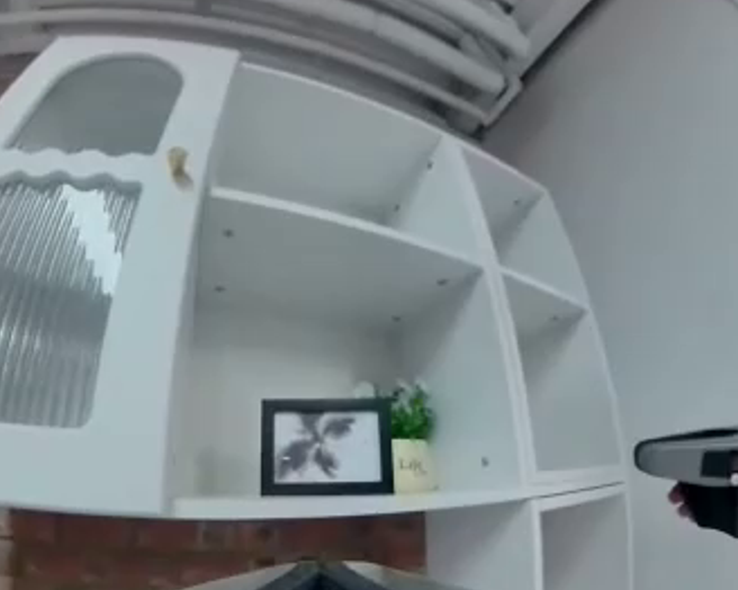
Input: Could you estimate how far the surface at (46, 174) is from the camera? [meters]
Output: 0.262m
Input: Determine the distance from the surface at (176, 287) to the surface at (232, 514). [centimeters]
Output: 19.7cm
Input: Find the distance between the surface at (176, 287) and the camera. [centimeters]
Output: 26.4cm
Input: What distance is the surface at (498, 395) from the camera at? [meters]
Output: 0.441m
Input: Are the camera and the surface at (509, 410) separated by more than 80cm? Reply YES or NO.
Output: NO
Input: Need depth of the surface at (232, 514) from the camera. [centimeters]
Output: 21.2cm
